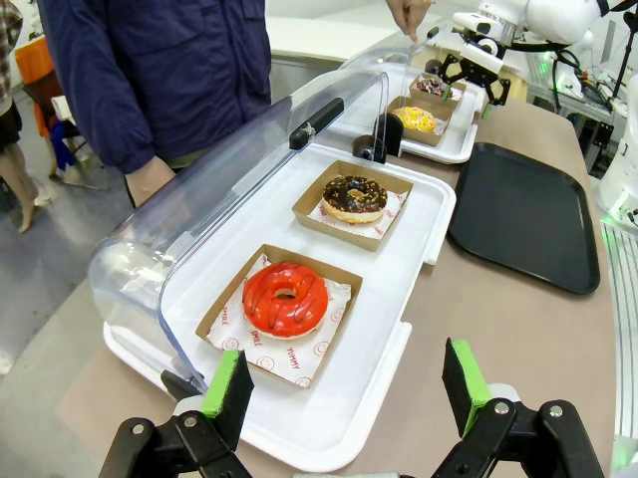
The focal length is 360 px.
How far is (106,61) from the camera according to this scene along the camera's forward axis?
452mm

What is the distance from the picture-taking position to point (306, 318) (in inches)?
14.39

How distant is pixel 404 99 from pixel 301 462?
2.447ft

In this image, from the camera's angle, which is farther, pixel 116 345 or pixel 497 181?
pixel 497 181

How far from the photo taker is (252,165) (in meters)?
0.285

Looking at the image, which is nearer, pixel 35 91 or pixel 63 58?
pixel 63 58

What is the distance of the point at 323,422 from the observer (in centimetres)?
31.6

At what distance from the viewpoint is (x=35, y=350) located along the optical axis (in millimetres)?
1277

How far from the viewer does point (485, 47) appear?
1.700ft

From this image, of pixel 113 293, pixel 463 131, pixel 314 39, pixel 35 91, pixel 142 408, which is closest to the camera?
pixel 113 293

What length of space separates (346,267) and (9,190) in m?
2.922

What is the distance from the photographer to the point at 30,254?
66.52 inches

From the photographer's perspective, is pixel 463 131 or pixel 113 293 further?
pixel 463 131

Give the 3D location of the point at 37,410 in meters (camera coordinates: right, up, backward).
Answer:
(-1.190, -0.704, -1.072)

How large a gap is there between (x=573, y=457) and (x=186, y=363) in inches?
9.58

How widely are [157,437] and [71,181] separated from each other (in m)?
2.639

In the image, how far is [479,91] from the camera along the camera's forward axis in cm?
85.1

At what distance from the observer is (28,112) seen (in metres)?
3.277

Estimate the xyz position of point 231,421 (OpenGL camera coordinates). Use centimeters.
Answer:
(-2.8, -5.8, -10.6)

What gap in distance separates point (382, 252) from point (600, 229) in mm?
441

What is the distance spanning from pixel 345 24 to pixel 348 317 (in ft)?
5.068

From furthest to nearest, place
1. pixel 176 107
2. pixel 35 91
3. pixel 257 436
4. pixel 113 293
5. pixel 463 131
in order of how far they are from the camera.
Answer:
pixel 35 91
pixel 463 131
pixel 176 107
pixel 257 436
pixel 113 293

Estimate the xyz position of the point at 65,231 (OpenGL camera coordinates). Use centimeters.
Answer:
(-153.6, 7.8, -181.5)
